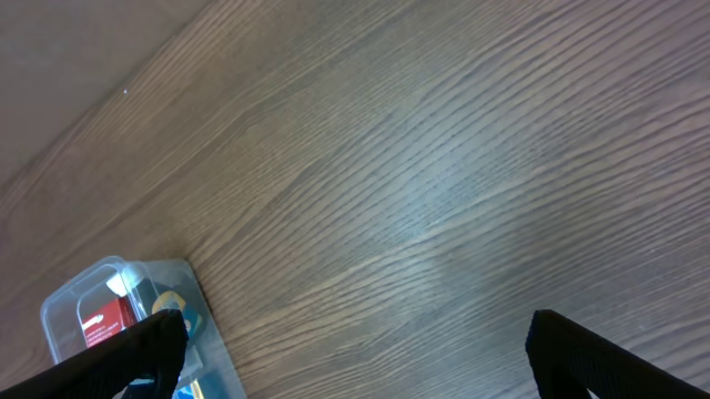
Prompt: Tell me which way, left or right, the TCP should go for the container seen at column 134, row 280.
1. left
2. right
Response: 1

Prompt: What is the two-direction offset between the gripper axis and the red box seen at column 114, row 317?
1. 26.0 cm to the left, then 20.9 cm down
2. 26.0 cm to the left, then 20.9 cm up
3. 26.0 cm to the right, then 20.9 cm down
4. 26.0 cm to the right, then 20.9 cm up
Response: 1

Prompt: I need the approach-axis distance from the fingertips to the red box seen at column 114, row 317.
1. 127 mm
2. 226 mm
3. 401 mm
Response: 2

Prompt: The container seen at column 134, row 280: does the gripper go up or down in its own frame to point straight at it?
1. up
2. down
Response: 2

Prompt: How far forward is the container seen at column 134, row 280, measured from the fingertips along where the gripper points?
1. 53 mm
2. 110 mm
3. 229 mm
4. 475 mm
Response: 3

